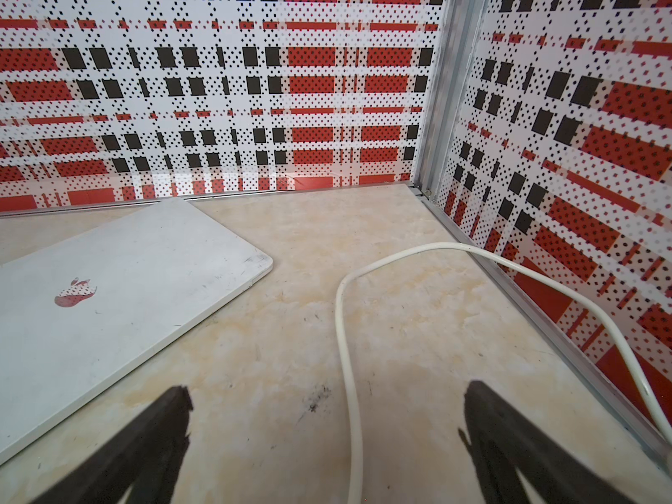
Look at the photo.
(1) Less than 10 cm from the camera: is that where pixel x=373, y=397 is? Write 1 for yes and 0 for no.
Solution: 0
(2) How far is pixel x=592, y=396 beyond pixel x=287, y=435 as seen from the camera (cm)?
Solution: Roughly 3.4 cm
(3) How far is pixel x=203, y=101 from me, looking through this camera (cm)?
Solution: Roughly 40.3 cm
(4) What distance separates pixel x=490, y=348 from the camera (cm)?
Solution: Roughly 25.1 cm
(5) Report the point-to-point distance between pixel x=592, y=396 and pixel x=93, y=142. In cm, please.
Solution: Roughly 63.6 cm
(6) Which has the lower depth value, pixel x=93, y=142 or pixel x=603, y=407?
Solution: Pixel x=603, y=407
